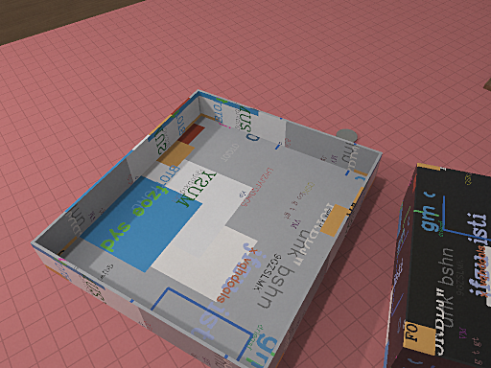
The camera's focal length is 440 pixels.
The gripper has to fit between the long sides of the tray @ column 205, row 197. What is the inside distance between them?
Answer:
about 16 cm
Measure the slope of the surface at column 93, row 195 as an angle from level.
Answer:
about 89°
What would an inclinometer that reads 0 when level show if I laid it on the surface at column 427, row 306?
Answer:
about 0°
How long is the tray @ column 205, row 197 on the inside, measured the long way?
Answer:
about 18 cm
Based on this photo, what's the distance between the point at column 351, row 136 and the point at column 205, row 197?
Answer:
about 14 cm
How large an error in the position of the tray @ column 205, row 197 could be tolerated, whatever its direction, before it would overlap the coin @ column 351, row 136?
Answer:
about 3 cm
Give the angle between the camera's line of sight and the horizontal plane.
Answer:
about 48°
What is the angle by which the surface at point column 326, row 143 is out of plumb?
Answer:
about 0°
